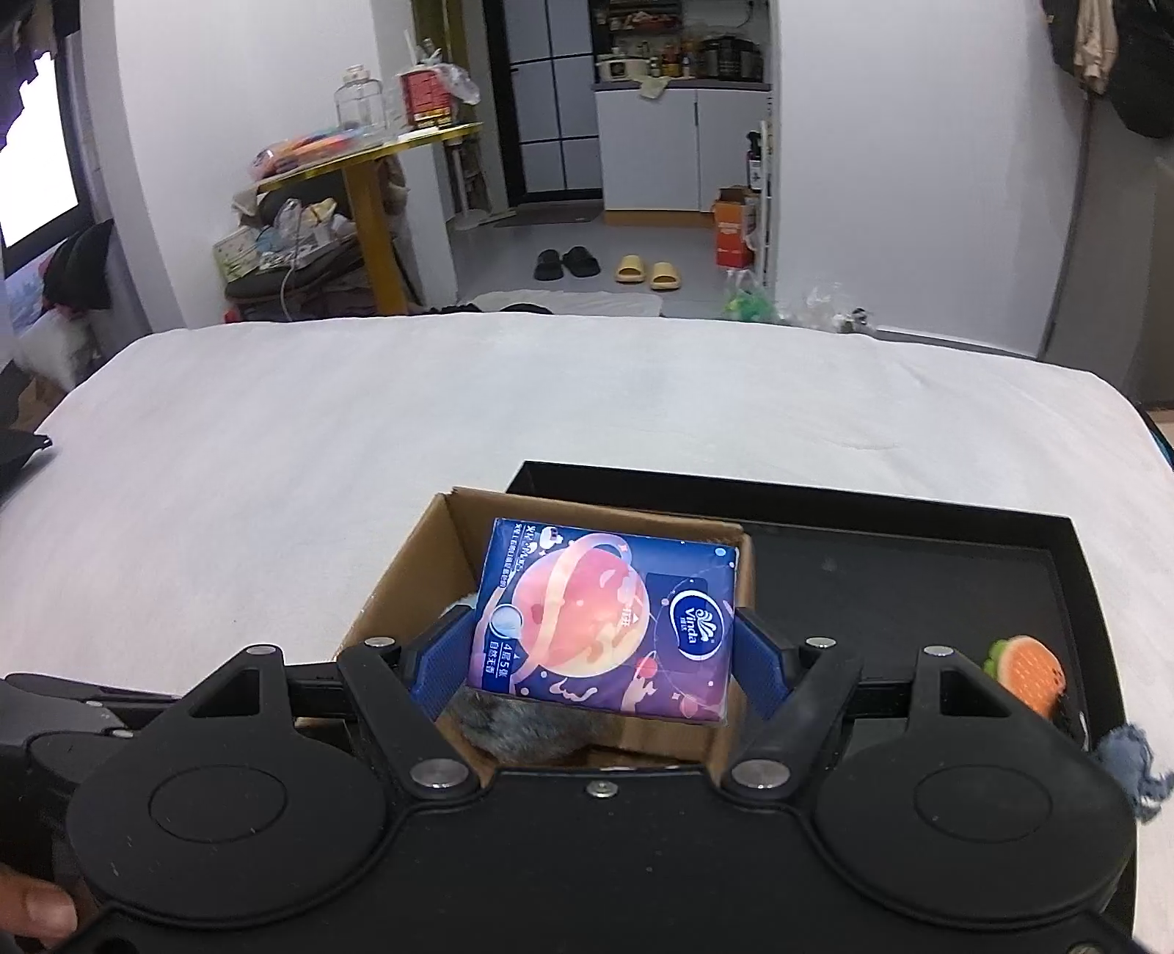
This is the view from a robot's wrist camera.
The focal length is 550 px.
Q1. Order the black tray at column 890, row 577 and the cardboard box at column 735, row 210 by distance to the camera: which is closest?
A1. black tray

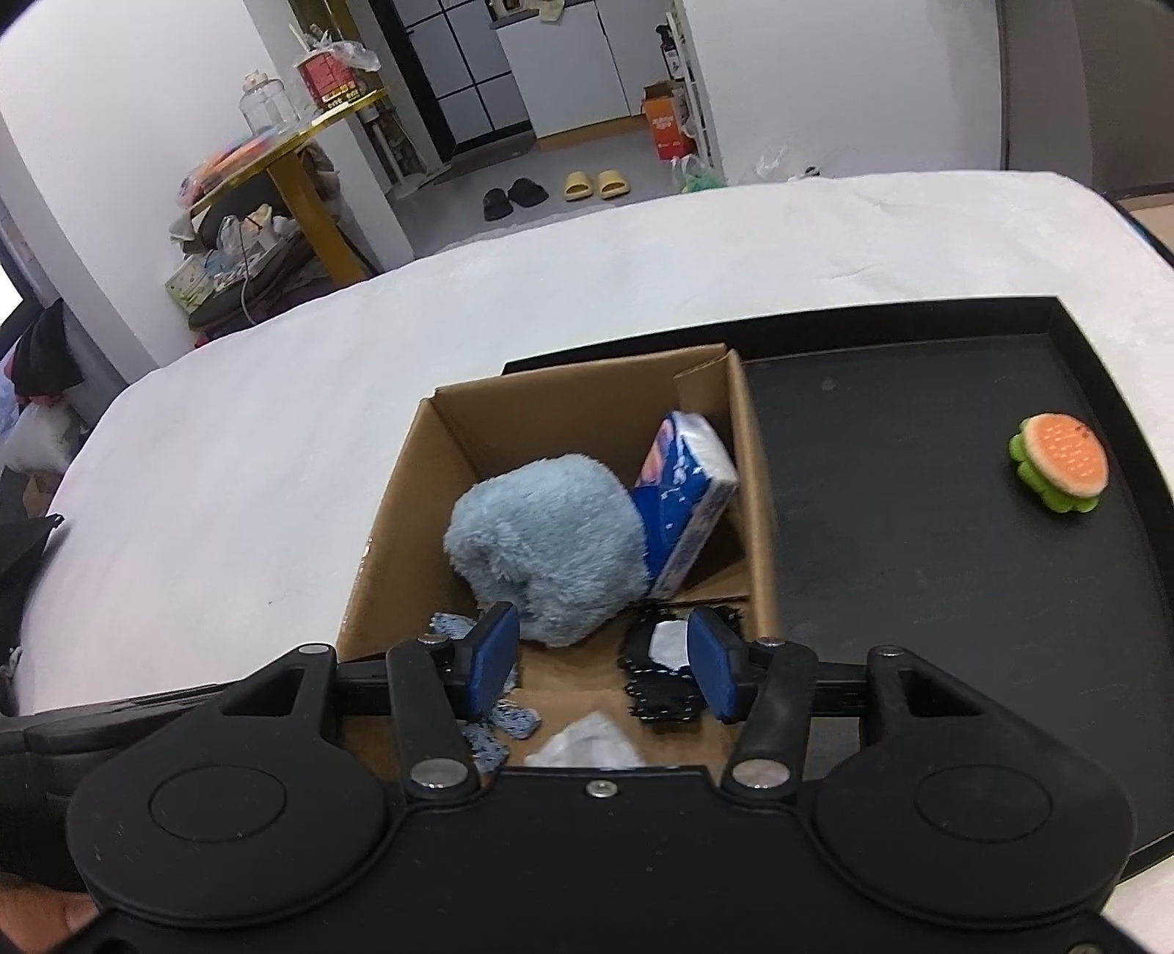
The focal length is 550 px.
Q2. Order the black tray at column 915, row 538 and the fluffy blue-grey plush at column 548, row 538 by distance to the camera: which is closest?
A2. fluffy blue-grey plush

